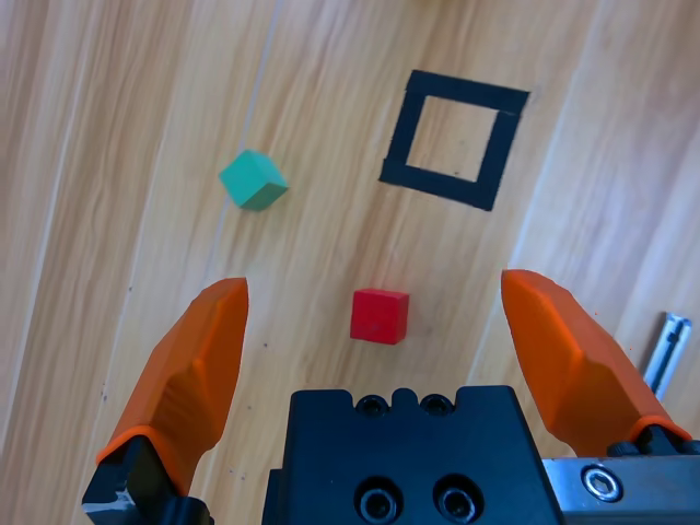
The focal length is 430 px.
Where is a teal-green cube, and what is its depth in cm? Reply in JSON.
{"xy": [254, 183], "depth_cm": 39.1}
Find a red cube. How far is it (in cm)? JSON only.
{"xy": [380, 311], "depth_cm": 35.2}
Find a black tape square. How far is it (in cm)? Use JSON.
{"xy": [477, 194], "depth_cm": 36.4}
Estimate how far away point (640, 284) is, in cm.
32.4
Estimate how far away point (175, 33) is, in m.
0.466
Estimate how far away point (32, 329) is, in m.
0.552
